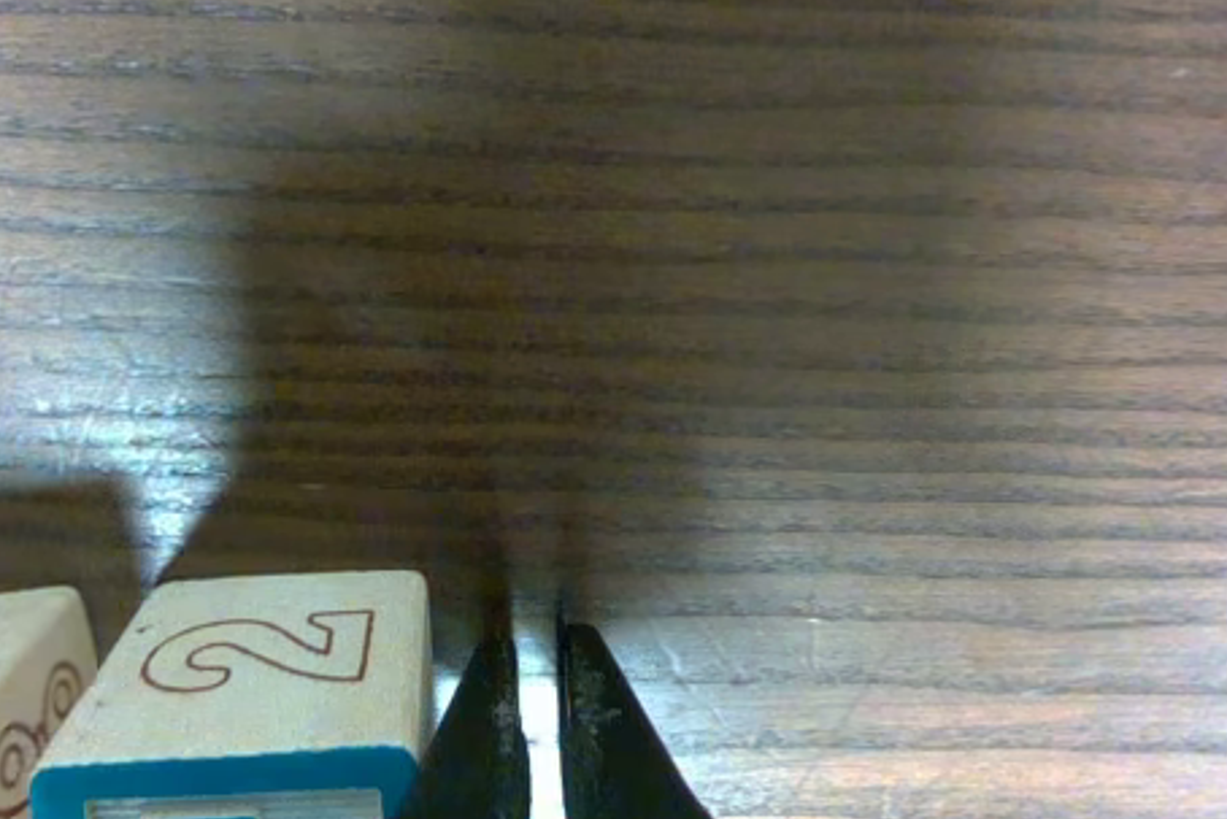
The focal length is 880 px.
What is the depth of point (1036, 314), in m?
0.095
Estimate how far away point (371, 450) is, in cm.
9.3
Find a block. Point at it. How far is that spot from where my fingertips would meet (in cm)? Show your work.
Where the fingertips would meet: at (518, 713), depth ≈ 9.5 cm
Block: at (225, 771), depth ≈ 6.9 cm
Ahead = object depth − fingertip depth = 6.9 − 9.5 = -2.6 cm
Right of the fingertips ≈ -2.3 cm
Down from the fingertips ≈ -0.5 cm
Straight-line distance = √(ahead² + right² + down²) = √((-2.6)² + (-2.3)² + (-0.5)²) = 3.5 cm
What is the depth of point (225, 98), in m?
0.083
